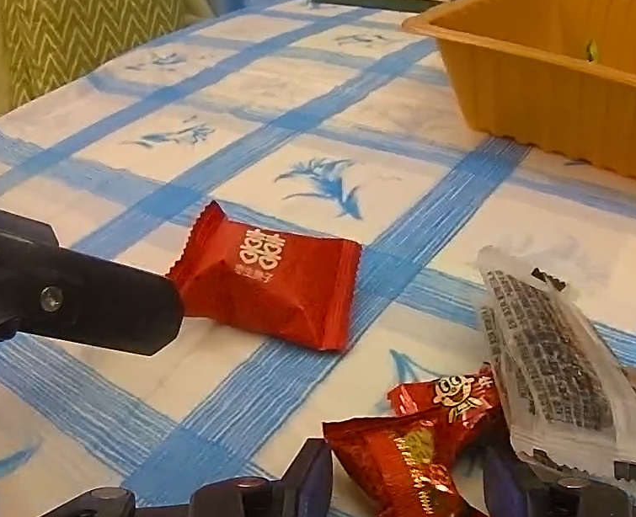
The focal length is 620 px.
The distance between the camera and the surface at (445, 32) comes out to 31.7 cm.
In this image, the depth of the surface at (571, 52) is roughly 45.4 cm.
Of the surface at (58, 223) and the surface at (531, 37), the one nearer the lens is the surface at (58, 223).
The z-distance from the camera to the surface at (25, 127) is 41.7 cm.
